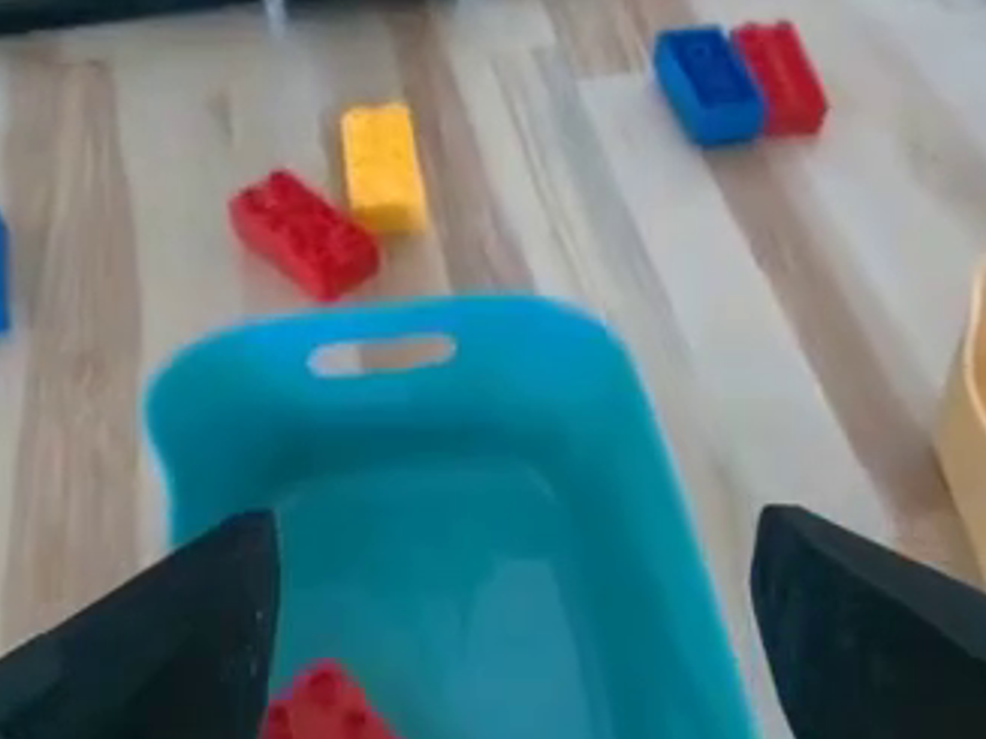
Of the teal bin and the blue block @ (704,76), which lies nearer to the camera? The teal bin.
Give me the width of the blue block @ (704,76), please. 3.8 centimeters.
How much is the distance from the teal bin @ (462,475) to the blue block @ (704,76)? 24.3 centimeters.
